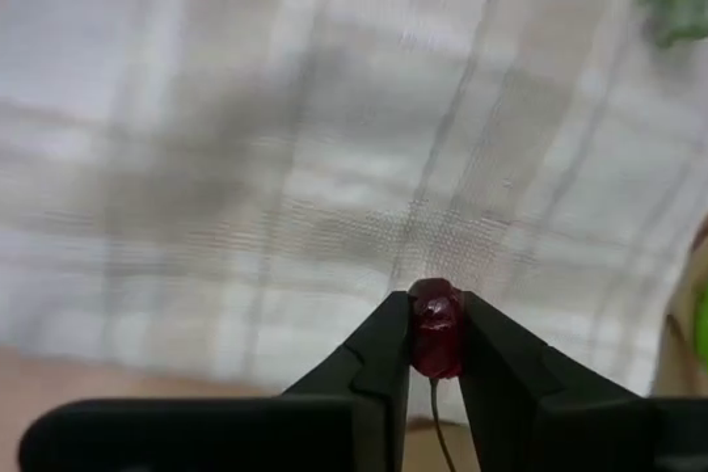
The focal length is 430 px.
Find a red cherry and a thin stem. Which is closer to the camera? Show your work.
Red cherry: at (437, 303), depth ≈ 9.4 cm
Thin stem: at (433, 397), depth ≈ 14.9 cm
Depths: 9.4 < 14.9
Answer: red cherry
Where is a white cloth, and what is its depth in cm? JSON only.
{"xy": [261, 157], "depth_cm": 11.1}
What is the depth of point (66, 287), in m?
0.112
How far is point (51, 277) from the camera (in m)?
0.110
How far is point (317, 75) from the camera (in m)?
0.105
